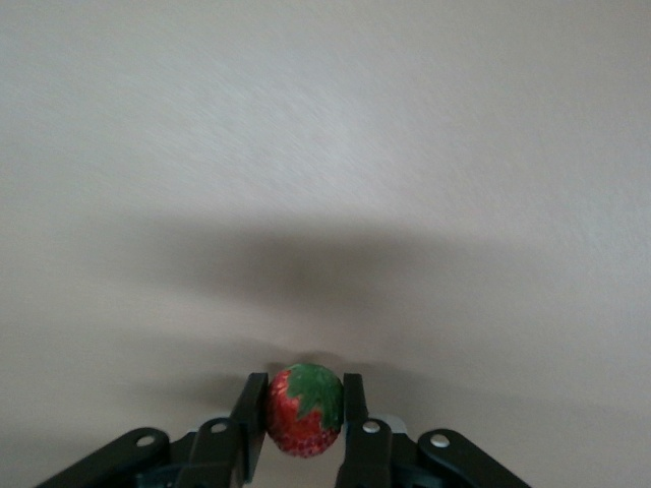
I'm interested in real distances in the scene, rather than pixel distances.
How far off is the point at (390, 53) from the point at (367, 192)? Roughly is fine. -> 5 centimetres.
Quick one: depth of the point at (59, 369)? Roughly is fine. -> 17 centimetres.
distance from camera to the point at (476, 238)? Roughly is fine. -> 16 centimetres.
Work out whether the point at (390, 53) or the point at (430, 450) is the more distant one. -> The point at (390, 53).
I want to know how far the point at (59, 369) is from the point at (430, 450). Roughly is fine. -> 15 centimetres.
